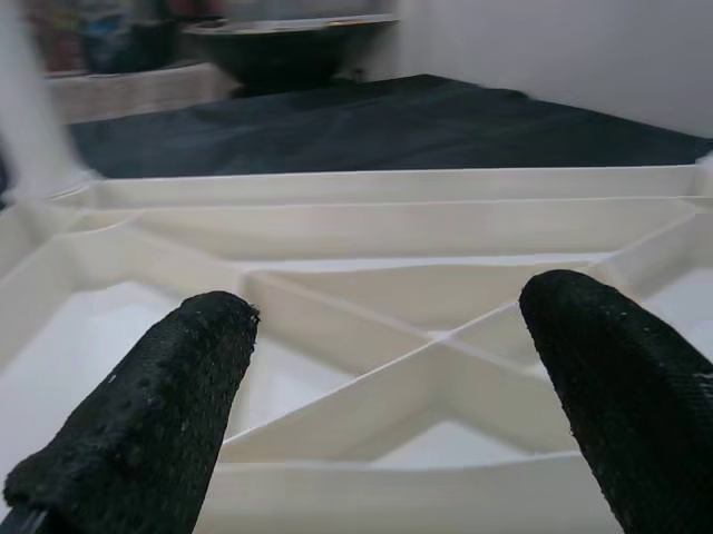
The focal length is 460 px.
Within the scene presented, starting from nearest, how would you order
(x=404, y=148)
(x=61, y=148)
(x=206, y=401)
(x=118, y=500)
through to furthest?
(x=118, y=500) < (x=206, y=401) < (x=61, y=148) < (x=404, y=148)

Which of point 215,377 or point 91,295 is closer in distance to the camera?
point 215,377

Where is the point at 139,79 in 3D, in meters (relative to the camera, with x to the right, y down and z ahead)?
(-0.469, -0.374, 0.944)

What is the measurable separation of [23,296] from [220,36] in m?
0.724

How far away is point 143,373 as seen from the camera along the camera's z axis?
0.209 feet

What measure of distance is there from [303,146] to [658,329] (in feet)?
1.412

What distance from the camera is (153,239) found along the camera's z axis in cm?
23.2

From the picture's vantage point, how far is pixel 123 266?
239 mm

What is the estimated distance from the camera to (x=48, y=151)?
260mm

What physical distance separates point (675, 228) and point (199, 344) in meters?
0.231

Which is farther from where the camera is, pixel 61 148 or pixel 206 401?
pixel 61 148

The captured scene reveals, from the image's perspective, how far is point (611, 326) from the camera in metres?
0.072

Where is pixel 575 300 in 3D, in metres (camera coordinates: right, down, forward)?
(0.039, 0.008, 0.082)

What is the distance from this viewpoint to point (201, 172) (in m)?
0.407

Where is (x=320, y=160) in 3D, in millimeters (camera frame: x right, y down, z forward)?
(-40, -91, 424)

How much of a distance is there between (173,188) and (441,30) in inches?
26.04

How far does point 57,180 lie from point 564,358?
0.941 feet

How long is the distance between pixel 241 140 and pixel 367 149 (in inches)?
5.76

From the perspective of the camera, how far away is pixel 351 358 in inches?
7.29

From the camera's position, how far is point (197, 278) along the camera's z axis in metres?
0.219

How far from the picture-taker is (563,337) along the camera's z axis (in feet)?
0.272

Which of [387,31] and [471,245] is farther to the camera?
[387,31]

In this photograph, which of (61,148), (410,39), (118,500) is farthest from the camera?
(410,39)
